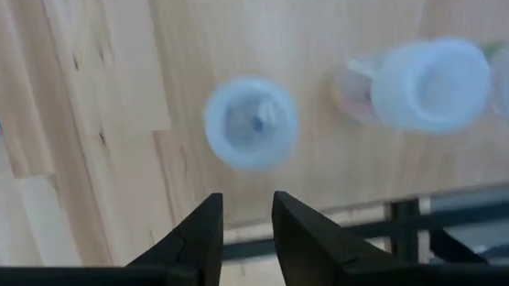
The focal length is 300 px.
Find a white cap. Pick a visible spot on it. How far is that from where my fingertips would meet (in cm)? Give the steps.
Where the fingertips would meet: at (247, 205), depth ≈ 10.9 cm
White cap: at (430, 87), depth ≈ 10.0 cm
Ahead = object depth - fingertip depth = 10.0 - 10.9 = -0.9 cm
Right of the fingertips ≈ 6.2 cm
Down from the fingertips ≈ -4.1 cm
Total distance = √(ahead² + right² + down²) = √((-0.9)² + 6.2² + (-4.1)²) = 7.5 cm
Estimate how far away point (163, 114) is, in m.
0.307
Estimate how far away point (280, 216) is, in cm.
9.2
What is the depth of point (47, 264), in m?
0.344
